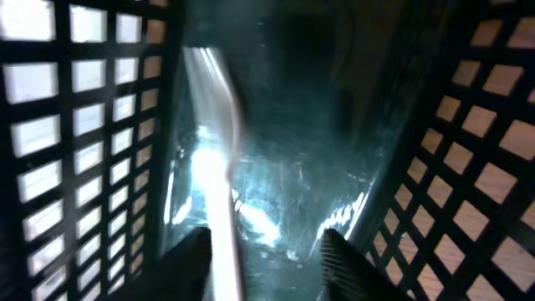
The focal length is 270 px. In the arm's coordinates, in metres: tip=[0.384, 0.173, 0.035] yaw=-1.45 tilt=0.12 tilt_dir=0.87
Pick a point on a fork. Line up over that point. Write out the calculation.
Fork: pixel (219, 192)
Going straight down, the gripper lands at: (272, 185)
Offset right in the image ≈ -0.029 m
Offset up in the image ≈ -0.007 m
Image right, in the arm's axes = (cos(yaw), sin(yaw)) = (cos(-1.45), sin(-1.45)) = (0.121, -0.993)
Image up, in the arm's axes = (-sin(yaw), cos(yaw)) = (0.993, 0.121)
Move = offset right × image right + offset up × image up = -0.029 × (0.121, -0.993) + (-0.007) × (0.993, 0.121) = (-0.010, 0.028) m
Target = tip + move = (0.384, 0.173) + (-0.010, 0.028) = (0.374, 0.201) m
Distance to move = √((-0.010)² + 0.028²) = 0.030 m
Already lined up (within 0.02 m)? 0.030 ≥ 0.02, so no
